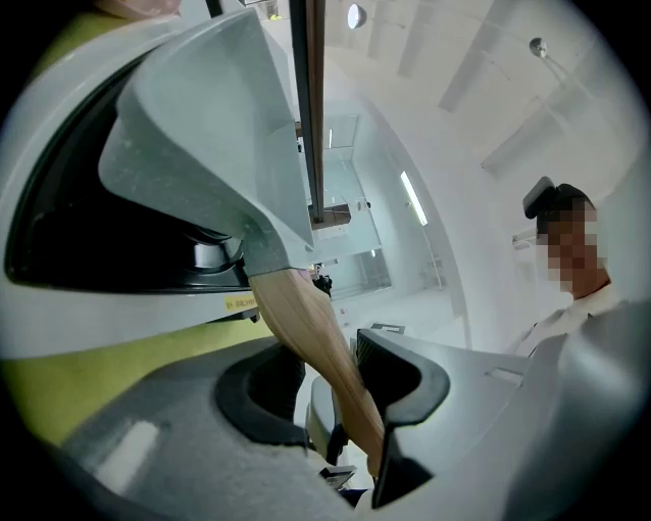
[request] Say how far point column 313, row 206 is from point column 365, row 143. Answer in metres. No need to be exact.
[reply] 3.32 m
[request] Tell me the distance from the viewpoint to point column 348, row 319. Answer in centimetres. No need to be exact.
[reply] 222 cm
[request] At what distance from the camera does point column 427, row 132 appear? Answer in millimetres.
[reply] 1522 mm
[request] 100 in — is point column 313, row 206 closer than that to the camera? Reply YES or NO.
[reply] YES
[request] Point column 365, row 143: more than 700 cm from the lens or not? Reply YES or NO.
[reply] NO
